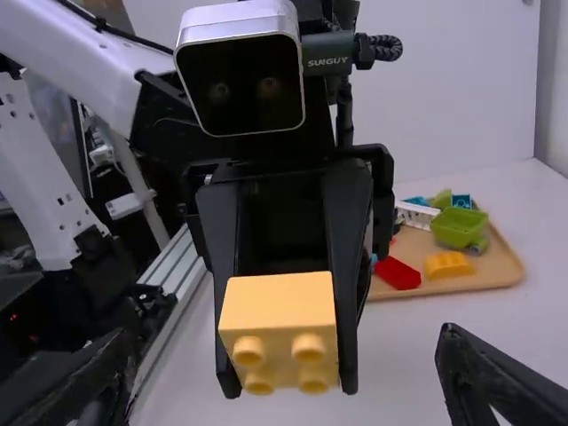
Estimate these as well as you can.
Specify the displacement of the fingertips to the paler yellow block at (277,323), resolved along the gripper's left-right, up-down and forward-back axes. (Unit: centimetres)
0.3cm left; 0.6cm up; 0.1cm forward
